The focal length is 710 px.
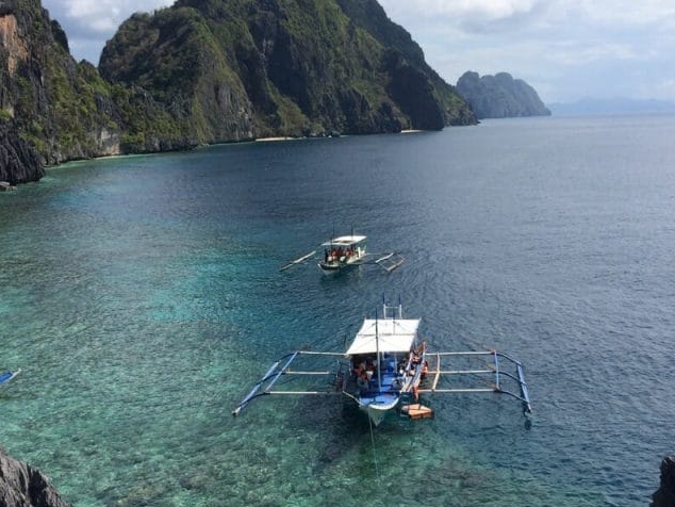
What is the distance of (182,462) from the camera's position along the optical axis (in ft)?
123

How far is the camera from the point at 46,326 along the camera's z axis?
58.4m

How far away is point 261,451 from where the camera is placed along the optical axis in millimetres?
39008

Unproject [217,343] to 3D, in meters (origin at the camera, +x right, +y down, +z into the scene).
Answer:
(-9.40, 7.07, 55.88)

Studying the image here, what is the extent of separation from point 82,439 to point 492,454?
22.7 m

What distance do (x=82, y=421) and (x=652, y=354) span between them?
3878cm

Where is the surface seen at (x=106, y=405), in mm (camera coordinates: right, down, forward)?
(-14272, 9405, 44091)

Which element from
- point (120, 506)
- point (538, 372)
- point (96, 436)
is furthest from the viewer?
point (538, 372)

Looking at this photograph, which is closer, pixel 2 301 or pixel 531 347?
pixel 531 347

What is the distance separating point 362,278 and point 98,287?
2694 centimetres

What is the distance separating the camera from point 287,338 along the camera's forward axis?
188 feet

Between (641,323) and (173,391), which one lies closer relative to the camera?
(173,391)

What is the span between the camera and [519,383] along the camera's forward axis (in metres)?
46.6

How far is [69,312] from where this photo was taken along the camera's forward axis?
205ft

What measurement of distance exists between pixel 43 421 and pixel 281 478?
15734 millimetres

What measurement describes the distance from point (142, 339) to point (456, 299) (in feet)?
93.9

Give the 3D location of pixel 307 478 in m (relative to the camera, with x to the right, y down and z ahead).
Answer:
(-1.54, 11.41, 36.15)

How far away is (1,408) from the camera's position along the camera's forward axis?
4349cm

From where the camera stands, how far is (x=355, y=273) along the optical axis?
77972mm

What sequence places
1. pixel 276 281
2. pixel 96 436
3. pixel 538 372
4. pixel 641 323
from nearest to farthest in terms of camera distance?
1. pixel 96 436
2. pixel 538 372
3. pixel 641 323
4. pixel 276 281

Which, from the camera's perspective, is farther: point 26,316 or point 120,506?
point 26,316

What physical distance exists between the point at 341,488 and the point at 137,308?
3489 centimetres

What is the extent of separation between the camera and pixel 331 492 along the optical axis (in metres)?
34.8
